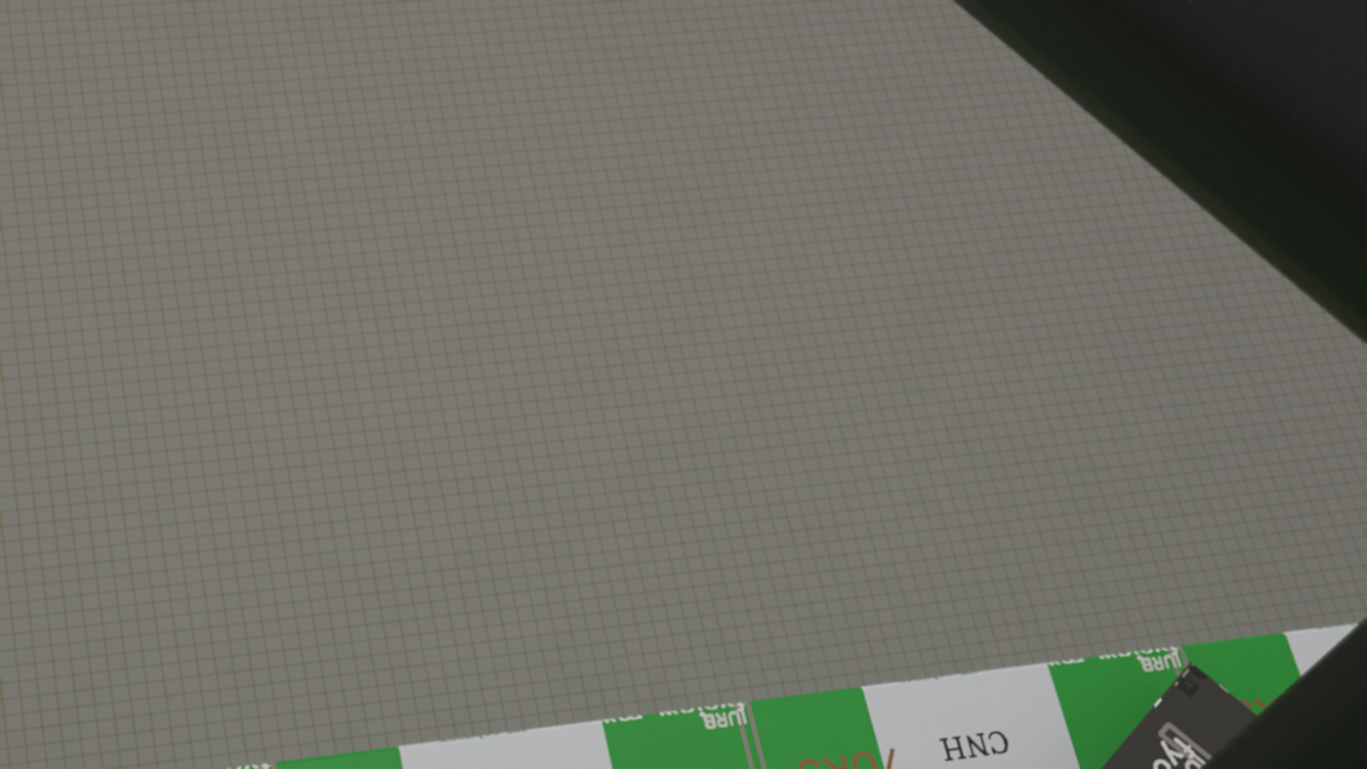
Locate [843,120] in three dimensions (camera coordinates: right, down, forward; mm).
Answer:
(127, -210, 2191)

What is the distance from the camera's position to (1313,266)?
0.802ft

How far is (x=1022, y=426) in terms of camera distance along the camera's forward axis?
2068mm

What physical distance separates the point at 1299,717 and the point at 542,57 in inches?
76.23

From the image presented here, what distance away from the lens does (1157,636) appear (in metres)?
1.99

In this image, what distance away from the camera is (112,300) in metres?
1.98

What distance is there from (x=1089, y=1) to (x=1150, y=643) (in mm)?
1755

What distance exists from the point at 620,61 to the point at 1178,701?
135.8 cm

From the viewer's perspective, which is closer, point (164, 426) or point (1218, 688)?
point (1218, 688)

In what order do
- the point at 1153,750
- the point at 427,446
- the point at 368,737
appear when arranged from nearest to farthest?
the point at 1153,750 < the point at 368,737 < the point at 427,446

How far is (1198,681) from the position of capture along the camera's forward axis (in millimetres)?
892

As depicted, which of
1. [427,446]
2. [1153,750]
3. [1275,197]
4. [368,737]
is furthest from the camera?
[427,446]

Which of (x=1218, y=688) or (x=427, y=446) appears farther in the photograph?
(x=427, y=446)

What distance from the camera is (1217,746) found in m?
0.88

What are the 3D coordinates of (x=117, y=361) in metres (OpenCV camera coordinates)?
(-0.401, -0.016, 1.954)

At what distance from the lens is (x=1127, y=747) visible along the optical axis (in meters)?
0.88

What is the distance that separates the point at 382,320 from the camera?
6.605 feet

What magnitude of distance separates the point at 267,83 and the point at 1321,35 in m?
1.91

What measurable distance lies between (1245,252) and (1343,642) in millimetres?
1976

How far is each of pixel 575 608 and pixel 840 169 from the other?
0.45 metres

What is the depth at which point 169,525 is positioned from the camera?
189.5cm

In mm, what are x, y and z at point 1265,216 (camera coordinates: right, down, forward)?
(53, -15, 251)
